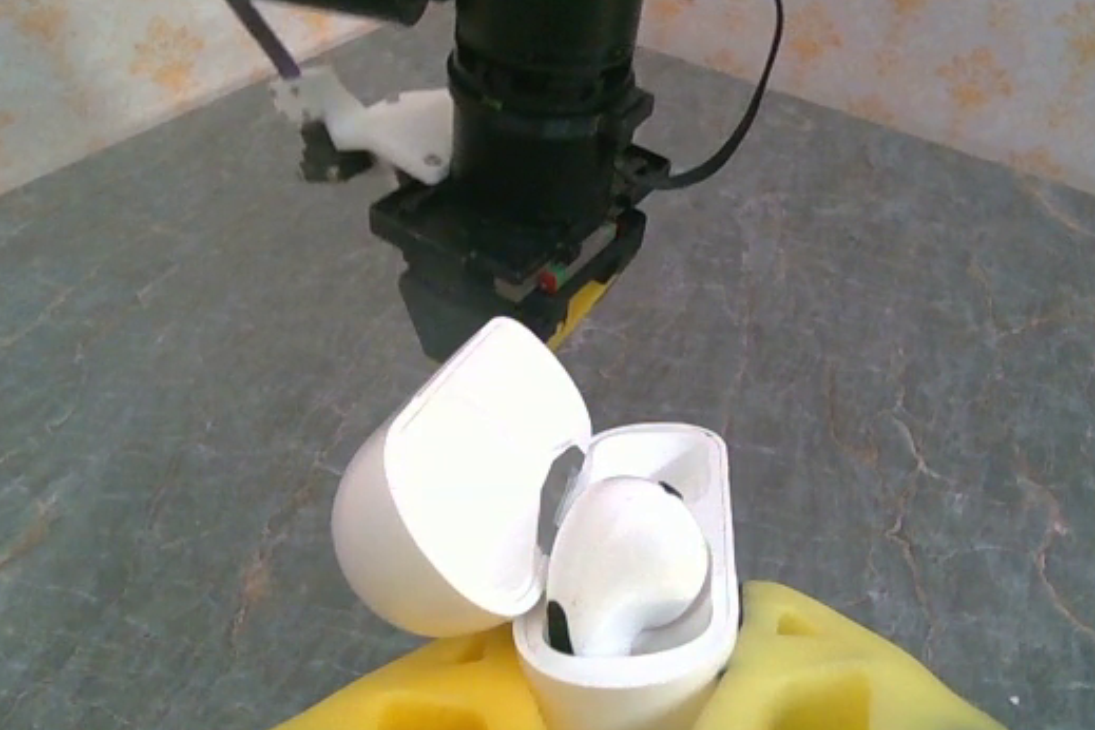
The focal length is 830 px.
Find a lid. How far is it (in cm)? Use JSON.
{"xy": [439, 551], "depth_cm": 6.9}
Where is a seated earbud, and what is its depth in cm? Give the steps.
Location: (627, 572)
Edges: (549, 566), (707, 566)
Size in pixels = 707 − 549 = 158 px
Physical size ≈ 1.5 cm
Depth = focal length × physical size / size in pixels = 830 × 1.5 / 158 = 7.9 cm
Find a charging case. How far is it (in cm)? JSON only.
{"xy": [439, 492], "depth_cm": 7.4}
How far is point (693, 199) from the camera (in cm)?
56.9
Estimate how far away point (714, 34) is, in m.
0.761
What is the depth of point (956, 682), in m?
0.327
